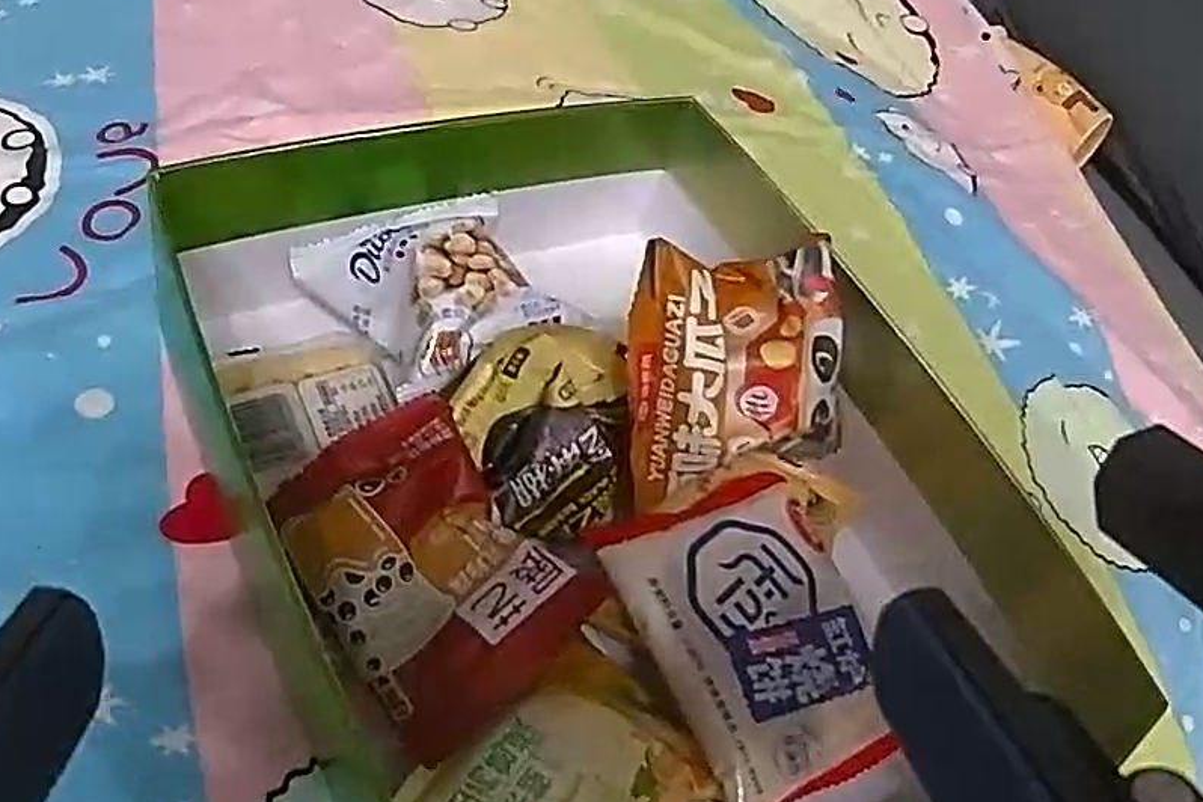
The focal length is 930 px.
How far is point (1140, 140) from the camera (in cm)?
58.0
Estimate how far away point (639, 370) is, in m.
0.250
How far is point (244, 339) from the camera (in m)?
0.298
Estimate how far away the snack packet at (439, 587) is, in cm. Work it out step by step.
Actual size ≈ 8.0 cm
Edges: (325, 449), (527, 693)
Apparent size = √((527 - 325)² + (693 - 449)²) = 317 px
Distance = focal length · actual size / apparent size = 930 · 8.0 / 317 = 23.5 cm
